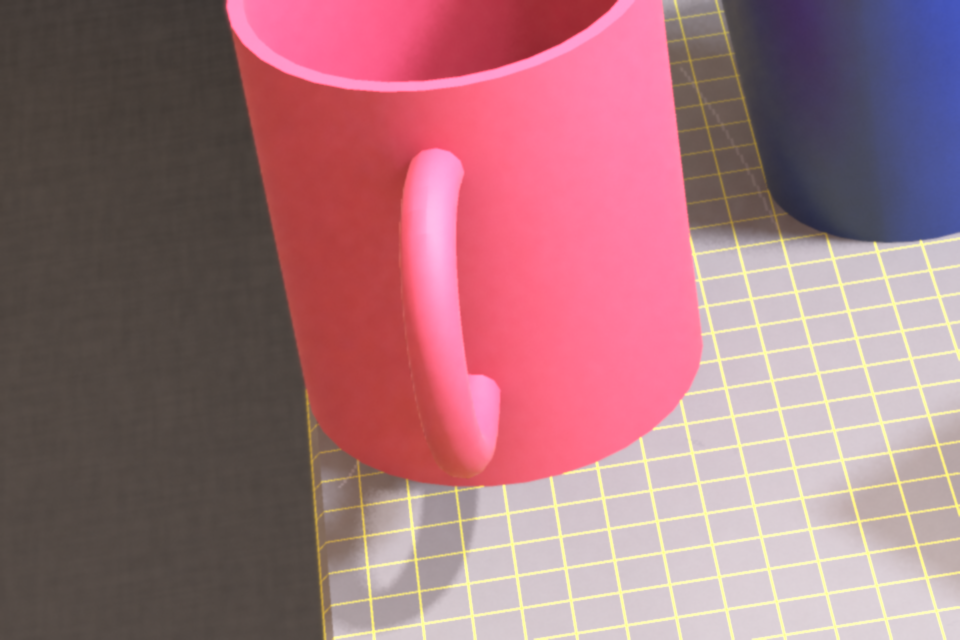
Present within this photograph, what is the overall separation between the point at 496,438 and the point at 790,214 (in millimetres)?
110

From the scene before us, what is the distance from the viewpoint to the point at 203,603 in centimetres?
163.1

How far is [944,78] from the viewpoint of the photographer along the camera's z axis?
2.252ft

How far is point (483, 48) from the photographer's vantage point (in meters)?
0.702

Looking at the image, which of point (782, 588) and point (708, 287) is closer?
point (782, 588)

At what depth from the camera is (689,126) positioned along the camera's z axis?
2.494 feet

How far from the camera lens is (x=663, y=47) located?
2.131ft

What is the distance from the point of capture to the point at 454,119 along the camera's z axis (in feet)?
2.031

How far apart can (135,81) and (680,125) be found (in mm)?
1279

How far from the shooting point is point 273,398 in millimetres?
1752

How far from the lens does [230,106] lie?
1977 mm

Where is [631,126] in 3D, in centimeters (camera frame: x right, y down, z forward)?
(2.8, -3.6, 63.9)

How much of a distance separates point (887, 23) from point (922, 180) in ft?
0.138

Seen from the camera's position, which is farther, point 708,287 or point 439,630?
point 708,287

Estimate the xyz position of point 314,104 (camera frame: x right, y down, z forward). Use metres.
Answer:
(-0.030, -0.039, 0.626)

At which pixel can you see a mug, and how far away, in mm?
(489, 198), 630 mm

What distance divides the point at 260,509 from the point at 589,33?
1.076 meters
